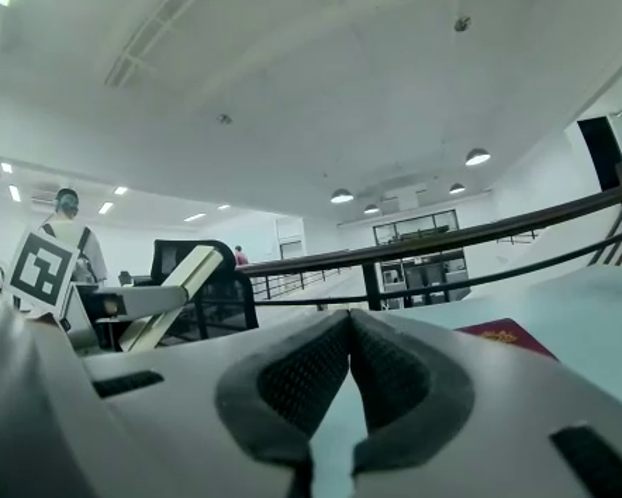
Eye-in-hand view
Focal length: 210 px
depth order the surface at 351,124 vs the surface at 367,94 - farther	surface at 351,124
camera-to-surface at 420,42 distance (m)	1.68
nearest pick (the surface at 228,265, the surface at 185,124)	surface at 228,265
direct distance the surface at 228,265–the surface at 185,124 (m)	3.07
distance from camera to the surface at 307,26 (m)	1.61
distance from the surface at 307,26 to the surface at 351,124 (m)	1.92
distance from camera to the surface at 483,327 (m)	0.37
